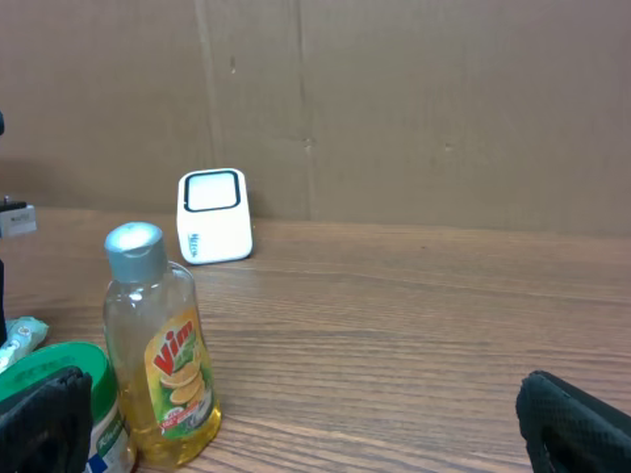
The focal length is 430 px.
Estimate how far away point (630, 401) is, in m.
0.318
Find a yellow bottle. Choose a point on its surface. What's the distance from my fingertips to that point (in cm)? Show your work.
Where the fingertips would meet: at (314, 391), depth: about 9.5 cm
Yellow bottle: at (151, 317), depth: about 24.4 cm
Ahead = object depth - fingertip depth = 24.4 - 9.5 = 14.9 cm
Right of the fingertips: about -9.4 cm
Down from the fingertips: about 1.3 cm
Straight-line distance = sqrt(ahead^2 + right^2 + down^2) = sqrt(14.9^2 + (-9.4)^2 + 1.3^2) = 17.7 cm
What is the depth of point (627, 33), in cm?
45.8
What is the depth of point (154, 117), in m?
0.653
